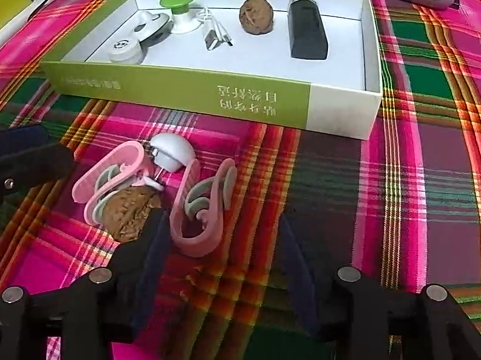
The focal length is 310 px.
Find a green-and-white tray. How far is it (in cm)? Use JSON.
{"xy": [174, 93], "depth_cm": 18.2}
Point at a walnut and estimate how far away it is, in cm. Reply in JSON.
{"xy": [256, 17], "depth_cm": 22.6}
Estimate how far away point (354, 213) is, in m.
0.14
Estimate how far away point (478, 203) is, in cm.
12.1
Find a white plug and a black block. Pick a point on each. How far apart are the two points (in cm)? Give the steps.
White plug: at (171, 150), depth ≈ 15.1 cm
Black block: at (307, 34), depth ≈ 20.2 cm
Difference across the image ≈ 11.8 cm
Depth difference = 20.2 - 15.1 = 5.1 cm
Distance = sqrt(difference across the image^2 + depth difference^2) = sqrt(11.8^2 + 5.1^2) = 12.9 cm
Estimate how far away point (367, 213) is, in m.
0.13
